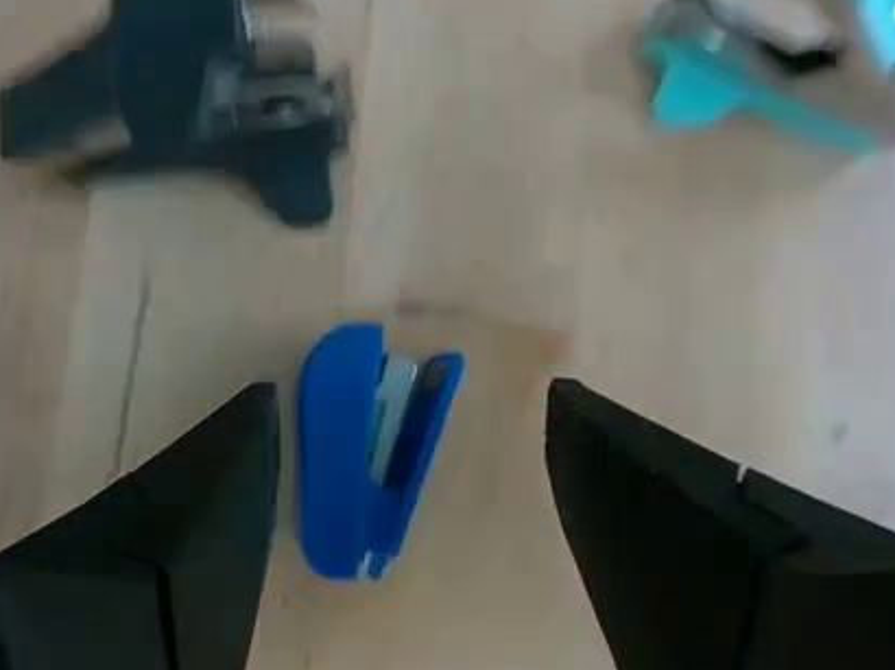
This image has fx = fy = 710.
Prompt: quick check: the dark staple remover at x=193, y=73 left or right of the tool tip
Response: Left

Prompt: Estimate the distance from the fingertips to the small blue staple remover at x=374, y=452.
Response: About 1.0 centimetres

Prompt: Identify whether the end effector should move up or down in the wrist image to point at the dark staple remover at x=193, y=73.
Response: Up

